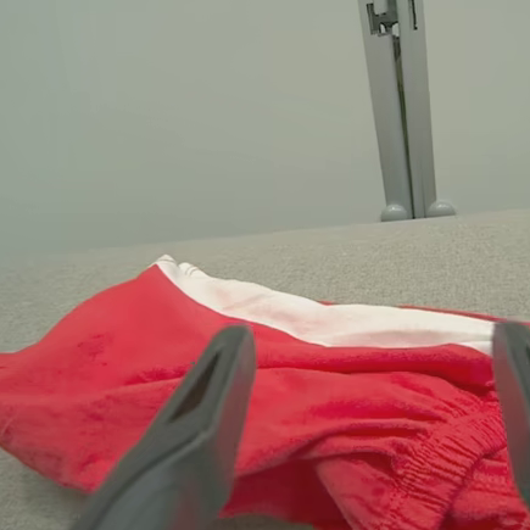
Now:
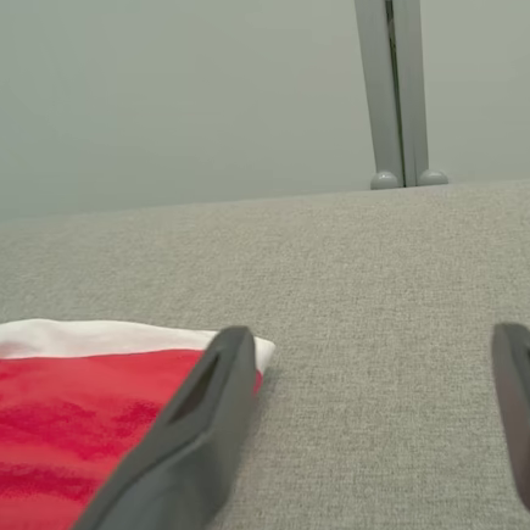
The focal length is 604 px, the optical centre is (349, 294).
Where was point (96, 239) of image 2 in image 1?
[128, 270]
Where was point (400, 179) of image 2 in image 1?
[409, 211]
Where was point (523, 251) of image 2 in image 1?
out of view
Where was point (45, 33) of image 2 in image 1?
[70, 77]
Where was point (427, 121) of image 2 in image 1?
[434, 155]
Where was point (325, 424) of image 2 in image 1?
hidden
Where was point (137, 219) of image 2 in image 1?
[164, 251]
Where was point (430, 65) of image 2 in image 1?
[437, 102]
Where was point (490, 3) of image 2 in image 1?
[492, 43]
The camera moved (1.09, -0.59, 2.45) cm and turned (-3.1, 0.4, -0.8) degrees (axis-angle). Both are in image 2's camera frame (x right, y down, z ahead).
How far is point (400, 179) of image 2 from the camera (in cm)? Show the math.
In image 1: (409, 211)
Lens distortion: small
Corrected for the turn = (409, 211) rotated by (3.1, -0.4, 0.8) degrees = (407, 178)
Disparity in x = 407 - 400 = 7 px, too small to triangulate
Depth by eye ≈ 83.8 cm
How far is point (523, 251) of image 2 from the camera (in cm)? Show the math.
In image 1: out of view, so can't triangulate
Depth by eye ≈ 36.0 cm
